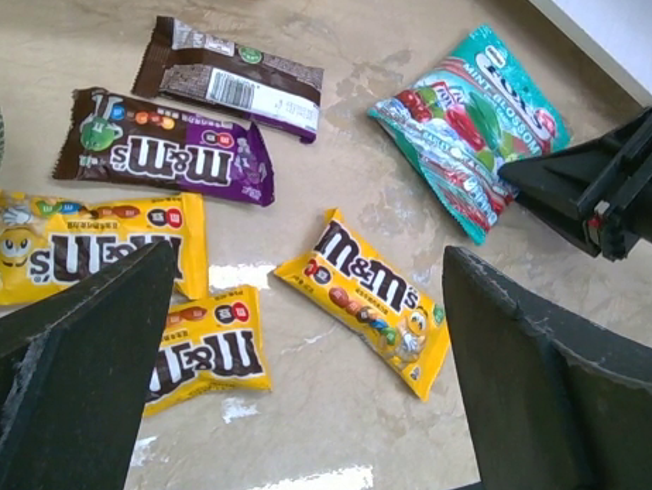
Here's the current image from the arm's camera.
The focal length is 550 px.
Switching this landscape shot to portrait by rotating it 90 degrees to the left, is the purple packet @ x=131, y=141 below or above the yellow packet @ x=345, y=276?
Below
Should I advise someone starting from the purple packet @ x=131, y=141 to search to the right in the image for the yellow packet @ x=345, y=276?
Yes
